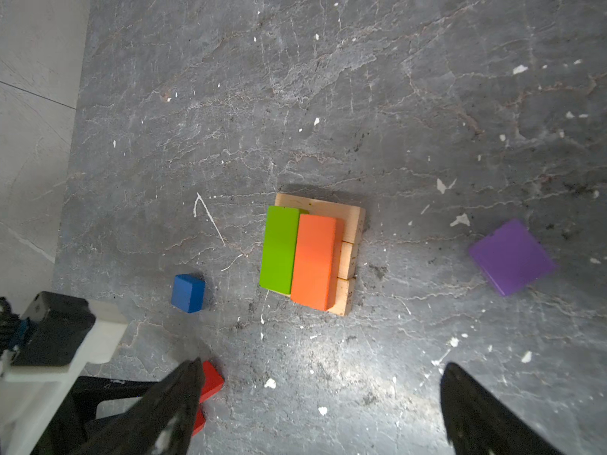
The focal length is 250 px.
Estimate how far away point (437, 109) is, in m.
0.172
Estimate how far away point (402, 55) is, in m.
0.185
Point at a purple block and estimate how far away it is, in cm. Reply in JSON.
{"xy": [509, 254], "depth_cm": 13.8}
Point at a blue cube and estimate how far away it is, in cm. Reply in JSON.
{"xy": [188, 289], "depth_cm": 25.6}
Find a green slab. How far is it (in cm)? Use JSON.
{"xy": [281, 222], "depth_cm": 19.2}
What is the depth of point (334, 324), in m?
0.199
